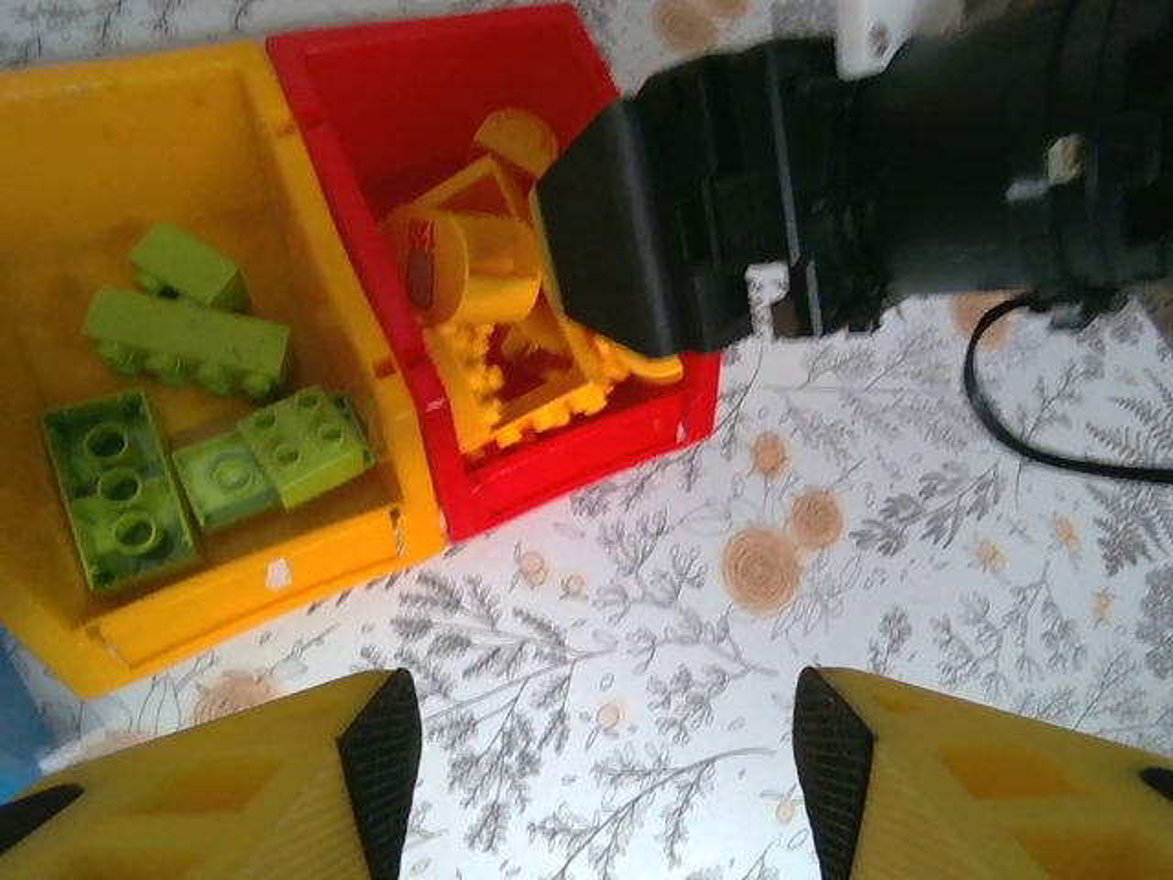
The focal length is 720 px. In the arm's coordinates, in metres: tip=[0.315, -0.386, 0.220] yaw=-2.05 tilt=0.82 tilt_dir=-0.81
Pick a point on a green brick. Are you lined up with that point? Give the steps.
Green brick: at (176, 266)
Spot straight below the gripper: (435, 685)
Offset right in the picture ≈ -0.102 m
Offset up in the picture ≈ 0.143 m
Picture right, in the arm's axes = (cos(yaw), sin(yaw)) = (cos(-2.05), sin(-2.05)) = (-0.461, -0.887)
Picture up, in the arm's axes = (-sin(yaw), cos(yaw)) = (0.887, -0.461)
Move = offset right · picture right + offset up · picture up = -0.102 · (-0.461, -0.887) + 0.143 · (0.887, -0.461) = (0.174, 0.025) m
New position = tip + move = (0.315, -0.386) + (0.174, 0.025) = (0.489, -0.361) m
Length of the move = √(0.174² + 0.025²) = 0.176 m
Lined up (within 0.02 m)? 0.176 ≥ 0.02, so no
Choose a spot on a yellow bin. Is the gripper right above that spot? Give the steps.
Yellow bin: at (129, 145)
Spot straight below the gripper: (435, 685)
Offset right in the picture ≈ -0.116 m
Offset up in the picture ≈ 0.172 m
Picture right, in the arm's axes = (cos(yaw), sin(yaw)) = (cos(-2.05), sin(-2.05)) = (-0.461, -0.887)
Picture up, in the arm's axes = (-sin(yaw), cos(yaw)) = (0.887, -0.461)
Move = offset right · picture right + offset up · picture up = -0.116 · (-0.461, -0.887) + 0.172 · (0.887, -0.461) = (0.206, 0.024) m
New position = tip + move = (0.315, -0.386) + (0.206, 0.024) = (0.521, -0.362) m
Length of the move = √(0.206² + 0.024²) = 0.207 m
Lined up (within 0.02 m)? 0.207 ≥ 0.02, so no
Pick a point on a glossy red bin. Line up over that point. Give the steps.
Glossy red bin: at (389, 96)
Spot straight below the gripper: (435, 685)
Offset right in the picture ≈ -0.036 m
Offset up in the picture ≈ 0.215 m
Picture right, in the arm's axes = (cos(yaw), sin(yaw)) = (cos(-2.05), sin(-2.05)) = (-0.461, -0.887)
Picture up, in the arm's axes = (-sin(yaw), cos(yaw)) = (0.887, -0.461)
Move = offset right · picture right + offset up · picture up = -0.036 · (-0.461, -0.887) + 0.215 · (0.887, -0.461) = (0.207, -0.067) m
New position = tip + move = (0.315, -0.386) + (0.207, -0.067) = (0.522, -0.453) m
Length of the move = √(0.207² + (-0.067)²) = 0.218 m
Lined up before the move (within 0.02 m)? 0.218 ≥ 0.02, so no
